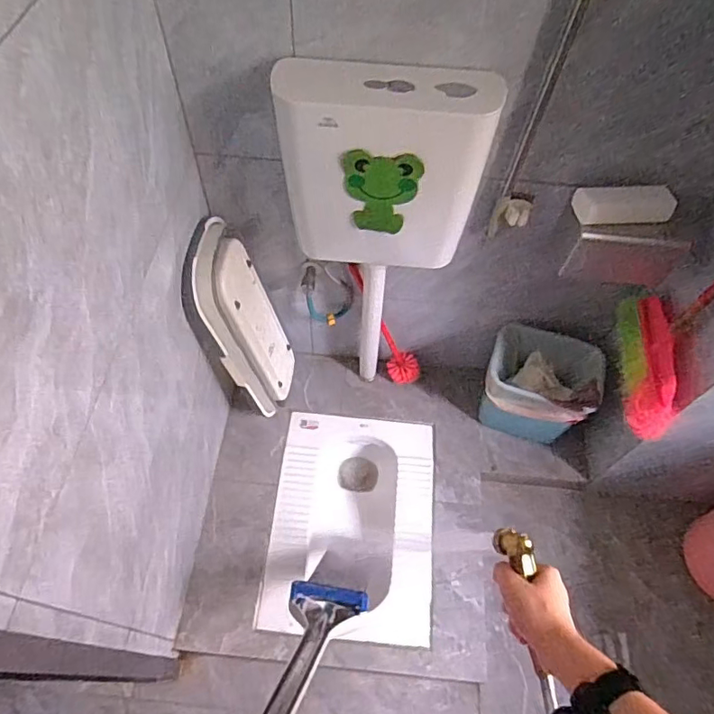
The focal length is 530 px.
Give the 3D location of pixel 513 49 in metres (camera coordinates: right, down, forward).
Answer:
(0.234, -0.461, 0.795)

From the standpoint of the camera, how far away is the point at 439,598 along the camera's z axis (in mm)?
1270

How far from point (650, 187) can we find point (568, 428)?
2.216 feet

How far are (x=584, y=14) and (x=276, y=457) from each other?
1.154 metres

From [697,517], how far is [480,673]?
66.2cm

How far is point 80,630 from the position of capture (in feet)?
2.535

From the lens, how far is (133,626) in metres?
0.968

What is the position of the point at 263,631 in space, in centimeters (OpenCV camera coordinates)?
(-21.6, 63.6, 123.0)

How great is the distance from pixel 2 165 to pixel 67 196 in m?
0.115

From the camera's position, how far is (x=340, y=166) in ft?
2.882

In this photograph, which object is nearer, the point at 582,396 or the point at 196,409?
the point at 196,409

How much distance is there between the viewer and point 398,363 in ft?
4.996

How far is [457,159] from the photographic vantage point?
2.797ft

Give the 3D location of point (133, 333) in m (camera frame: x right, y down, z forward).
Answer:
(-0.355, -0.038, 0.844)

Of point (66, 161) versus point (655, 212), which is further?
point (655, 212)

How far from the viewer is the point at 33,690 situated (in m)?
1.190

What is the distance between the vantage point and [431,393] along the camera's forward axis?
154.1 centimetres

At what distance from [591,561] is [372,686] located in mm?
661

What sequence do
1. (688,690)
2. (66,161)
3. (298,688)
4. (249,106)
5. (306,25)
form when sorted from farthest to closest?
(688,690)
(249,106)
(306,25)
(298,688)
(66,161)

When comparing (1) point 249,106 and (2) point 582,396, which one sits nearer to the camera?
(1) point 249,106

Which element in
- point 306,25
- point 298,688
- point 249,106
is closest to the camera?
point 298,688

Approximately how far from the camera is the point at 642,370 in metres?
1.112

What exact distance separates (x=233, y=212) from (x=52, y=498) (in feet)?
2.335
